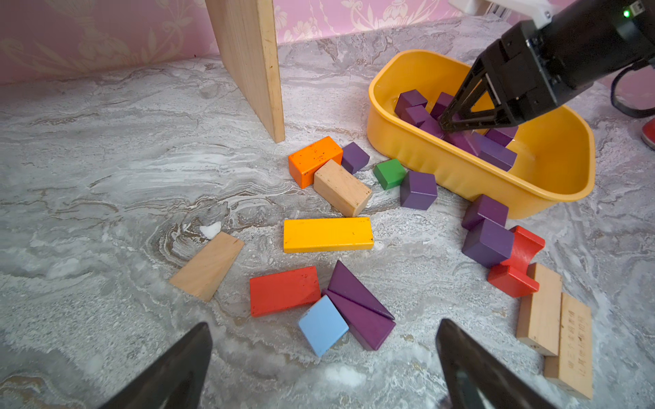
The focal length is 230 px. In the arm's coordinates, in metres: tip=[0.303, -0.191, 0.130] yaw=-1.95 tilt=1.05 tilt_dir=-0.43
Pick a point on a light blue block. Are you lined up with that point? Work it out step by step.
Light blue block: at (324, 327)
Spot straight below the gripper: (313, 343)
Offset right in the image ≈ 0.008 m
Offset up in the image ≈ 0.011 m
Image right, in the arm's axes = (cos(yaw), sin(yaw)) = (cos(-1.95), sin(-1.95)) = (-0.370, -0.929)
Image up, in the arm's axes = (-sin(yaw), cos(yaw)) = (0.929, -0.370)
Move = offset right × image right + offset up × image up = 0.008 × (-0.370, -0.929) + 0.011 × (0.929, -0.370) = (0.007, -0.012) m
New position = tip + move = (0.303, -0.191) + (0.007, -0.012) = (0.310, -0.203) m
Length of the move = √(0.007² + (-0.012)²) = 0.014 m
Lined up (within 0.02 m)? 0.014 < 0.02, so yes
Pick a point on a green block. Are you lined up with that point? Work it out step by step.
Green block: at (390, 172)
Spot straight below the gripper: (313, 343)
Offset right in the image ≈ 0.088 m
Offset up in the image ≈ 0.168 m
Image right, in the arm's axes = (cos(yaw), sin(yaw)) = (cos(-1.95), sin(-1.95)) = (-0.370, -0.929)
Image up, in the arm's axes = (-sin(yaw), cos(yaw)) = (0.929, -0.370)
Move = offset right × image right + offset up × image up = 0.088 × (-0.370, -0.929) + 0.168 × (0.929, -0.370) = (0.124, -0.144) m
New position = tip + move = (0.303, -0.191) + (0.124, -0.144) = (0.427, -0.335) m
Length of the move = √(0.124² + (-0.144)²) = 0.190 m
Lined up (within 0.02 m)? 0.190 ≥ 0.02, so no
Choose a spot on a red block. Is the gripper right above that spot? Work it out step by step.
Red block: at (512, 282)
Spot straight below the gripper: (313, 343)
Offset right in the image ≈ 0.184 m
Offset up in the image ≈ 0.046 m
Image right, in the arm's axes = (cos(yaw), sin(yaw)) = (cos(-1.95), sin(-1.95)) = (-0.370, -0.929)
Image up, in the arm's axes = (-sin(yaw), cos(yaw)) = (0.929, -0.370)
Move = offset right × image right + offset up × image up = 0.184 × (-0.370, -0.929) + 0.046 × (0.929, -0.370) = (-0.025, -0.188) m
New position = tip + move = (0.303, -0.191) + (-0.025, -0.188) = (0.278, -0.379) m
Length of the move = √((-0.025)² + (-0.188)²) = 0.190 m
Lined up (within 0.02 m)? 0.190 ≥ 0.02, so no
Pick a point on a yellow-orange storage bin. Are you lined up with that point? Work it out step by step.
Yellow-orange storage bin: at (551, 175)
Spot straight below the gripper: (313, 343)
Offset right in the image ≈ 0.285 m
Offset up in the image ≈ 0.166 m
Image right, in the arm's axes = (cos(yaw), sin(yaw)) = (cos(-1.95), sin(-1.95)) = (-0.370, -0.929)
Image up, in the arm's axes = (-sin(yaw), cos(yaw)) = (0.929, -0.370)
Move = offset right × image right + offset up × image up = 0.285 × (-0.370, -0.929) + 0.166 × (0.929, -0.370) = (0.049, -0.326) m
New position = tip + move = (0.303, -0.191) + (0.049, -0.326) = (0.352, -0.517) m
Length of the move = √(0.049² + (-0.326)²) = 0.330 m
Lined up (within 0.02 m)? 0.330 ≥ 0.02, so no
